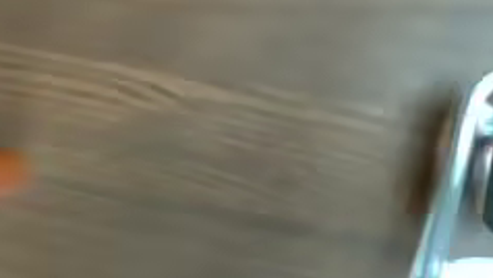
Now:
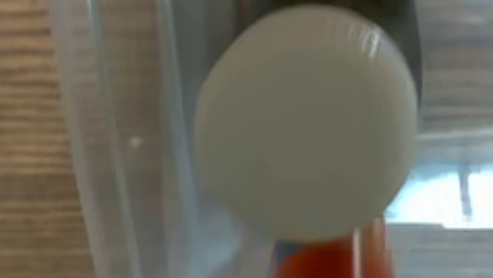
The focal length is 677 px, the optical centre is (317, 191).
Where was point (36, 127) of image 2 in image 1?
[311, 194]
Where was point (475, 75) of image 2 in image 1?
out of view
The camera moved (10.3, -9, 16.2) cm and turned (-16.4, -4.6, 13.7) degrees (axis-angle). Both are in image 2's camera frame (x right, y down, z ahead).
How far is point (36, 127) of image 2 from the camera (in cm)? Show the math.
Same point in image 1: (311, 194)
Lens distortion: small
Without the rotation = (311, 194) rotated by (16.4, 4.6, -13.7) degrees = (343, -9)
Parallax in x = 343 − 36 = 307 px
Pixels from centre = 343 − 317 = 26 px
Depth = (focal length × move right − pixels from centre × move ahead) / parallax = (677 × 10.3 − 26 × 16.2) / 307 = (6973.1 − 421.2) / 307 = 6551.9 / 307 = 21.3 cm
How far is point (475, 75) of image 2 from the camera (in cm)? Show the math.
Same point in image 1: out of view, so can't triangulate
Estimated depth ≈ 19.8 cm
